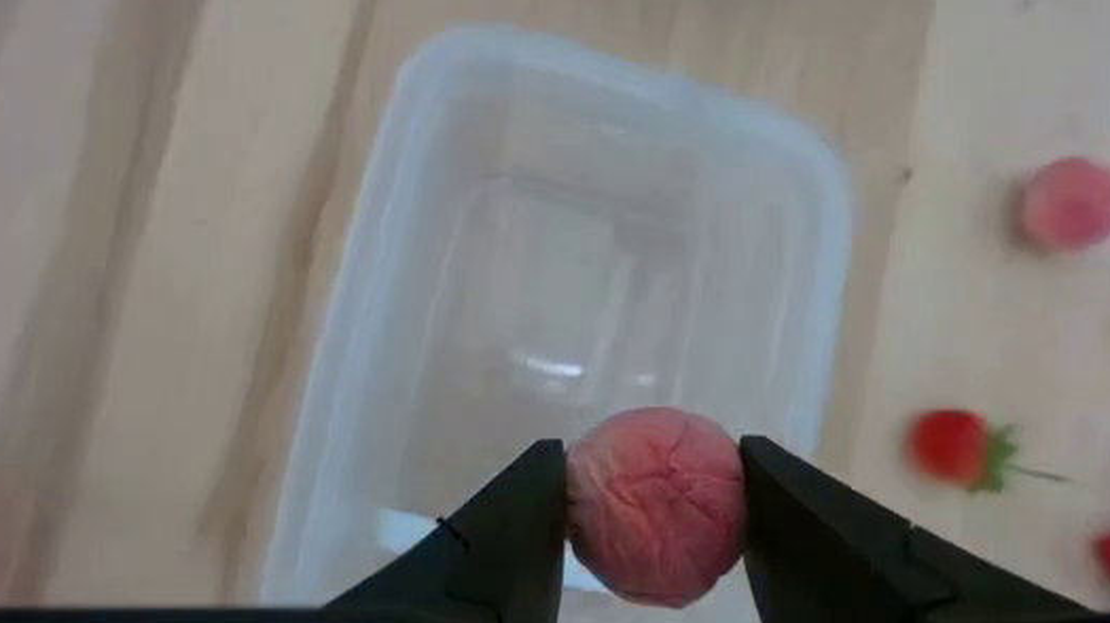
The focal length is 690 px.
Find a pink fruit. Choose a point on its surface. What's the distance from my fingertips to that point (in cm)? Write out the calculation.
Where the fingertips would meet: at (647, 466), depth ≈ 10.9 cm
Pink fruit: at (655, 503), depth ≈ 9.0 cm
Forward = object depth - fingertip depth = 9.0 - 10.9 = -1.9 cm
Right of the fingertips ≈ -0.1 cm
Down from the fingertips ≈ 0.2 cm
Total distance = √(forward² + right² + down²) = √((-1.9)² + (-0.1)² + 0.2²) = 1.9 cm
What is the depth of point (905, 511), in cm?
23.9
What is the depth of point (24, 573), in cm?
18.8
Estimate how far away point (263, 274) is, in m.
0.202
